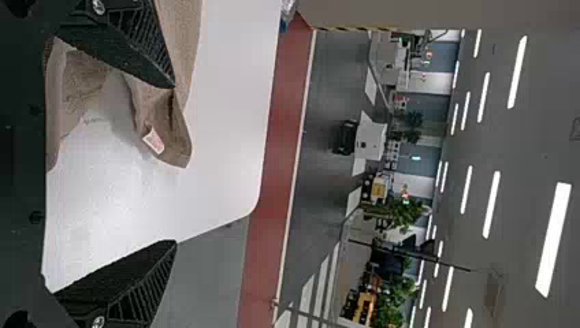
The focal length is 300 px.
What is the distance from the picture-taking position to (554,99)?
3.82 meters

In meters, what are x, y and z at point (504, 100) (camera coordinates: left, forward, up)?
(-4.268, 5.992, 1.270)

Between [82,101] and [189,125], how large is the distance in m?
0.13

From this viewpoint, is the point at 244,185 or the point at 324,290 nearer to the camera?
the point at 244,185

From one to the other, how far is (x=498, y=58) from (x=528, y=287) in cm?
562.8

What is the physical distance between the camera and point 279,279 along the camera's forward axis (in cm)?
322.7

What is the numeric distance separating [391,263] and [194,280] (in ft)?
39.26

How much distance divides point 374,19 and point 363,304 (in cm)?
761.2

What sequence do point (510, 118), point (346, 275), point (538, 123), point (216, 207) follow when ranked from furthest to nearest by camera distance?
point (346, 275) → point (510, 118) → point (538, 123) → point (216, 207)

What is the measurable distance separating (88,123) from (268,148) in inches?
86.35

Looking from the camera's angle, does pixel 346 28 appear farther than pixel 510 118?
No

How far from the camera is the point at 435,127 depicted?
42.133 ft

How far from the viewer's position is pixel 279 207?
9.467ft

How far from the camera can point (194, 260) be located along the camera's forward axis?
171.3cm

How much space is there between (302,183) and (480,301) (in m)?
4.24

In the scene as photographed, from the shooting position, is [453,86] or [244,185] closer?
[244,185]

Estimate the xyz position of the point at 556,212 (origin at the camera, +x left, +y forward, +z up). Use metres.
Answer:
(-2.861, 3.219, -0.545)

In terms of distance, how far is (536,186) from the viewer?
153.09 inches

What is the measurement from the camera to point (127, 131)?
0.893ft

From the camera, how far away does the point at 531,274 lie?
3.61m

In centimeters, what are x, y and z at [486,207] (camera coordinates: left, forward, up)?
(-383.5, 589.1, -88.8)

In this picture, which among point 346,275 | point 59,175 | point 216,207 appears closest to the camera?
point 59,175

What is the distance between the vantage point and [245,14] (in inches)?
16.44
